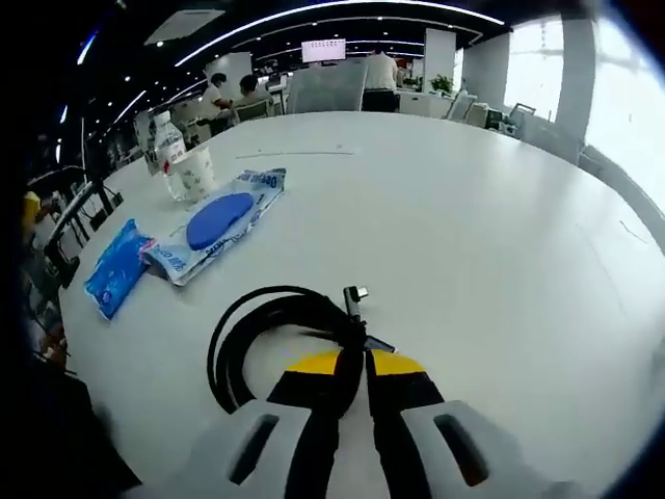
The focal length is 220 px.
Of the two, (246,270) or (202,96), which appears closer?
(246,270)

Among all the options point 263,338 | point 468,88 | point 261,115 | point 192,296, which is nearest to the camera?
point 263,338

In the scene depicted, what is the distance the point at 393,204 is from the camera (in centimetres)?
27.2

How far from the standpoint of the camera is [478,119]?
6.637 feet

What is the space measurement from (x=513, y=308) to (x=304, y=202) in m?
0.270

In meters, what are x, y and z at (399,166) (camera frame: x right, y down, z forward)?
(0.084, -0.153, 0.357)

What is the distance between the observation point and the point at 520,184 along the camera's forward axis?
1.130 feet

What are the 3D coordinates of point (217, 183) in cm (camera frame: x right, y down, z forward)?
(-25.8, -13.8, 35.3)

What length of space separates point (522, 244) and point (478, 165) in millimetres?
255

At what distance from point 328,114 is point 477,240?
2.768 feet

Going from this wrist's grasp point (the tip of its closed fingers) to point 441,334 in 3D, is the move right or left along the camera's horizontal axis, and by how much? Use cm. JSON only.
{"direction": "right", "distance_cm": 5.7}

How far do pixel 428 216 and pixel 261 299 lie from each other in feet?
0.674

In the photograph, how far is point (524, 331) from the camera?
0.141m

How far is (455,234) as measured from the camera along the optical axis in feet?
0.754

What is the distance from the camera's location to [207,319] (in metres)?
0.159

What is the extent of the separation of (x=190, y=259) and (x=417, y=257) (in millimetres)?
240

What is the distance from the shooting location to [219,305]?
0.170 m

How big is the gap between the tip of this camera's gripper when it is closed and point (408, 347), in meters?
0.036

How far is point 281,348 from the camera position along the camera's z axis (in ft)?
0.475

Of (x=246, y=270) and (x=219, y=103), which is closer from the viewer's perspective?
(x=246, y=270)

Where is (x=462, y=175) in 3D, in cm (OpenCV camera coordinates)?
(20.3, -14.5, 34.6)

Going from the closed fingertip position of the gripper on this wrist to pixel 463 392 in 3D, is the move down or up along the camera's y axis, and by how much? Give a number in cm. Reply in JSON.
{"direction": "down", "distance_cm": 4.0}

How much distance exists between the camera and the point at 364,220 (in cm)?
24.8

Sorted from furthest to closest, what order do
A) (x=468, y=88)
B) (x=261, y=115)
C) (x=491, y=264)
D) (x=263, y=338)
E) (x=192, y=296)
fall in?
1. (x=468, y=88)
2. (x=261, y=115)
3. (x=491, y=264)
4. (x=192, y=296)
5. (x=263, y=338)

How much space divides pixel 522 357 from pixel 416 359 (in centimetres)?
9.6

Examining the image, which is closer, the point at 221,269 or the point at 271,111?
the point at 221,269

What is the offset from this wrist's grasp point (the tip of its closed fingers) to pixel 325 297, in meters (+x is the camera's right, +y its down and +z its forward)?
(-0.029, -0.025, 0.024)
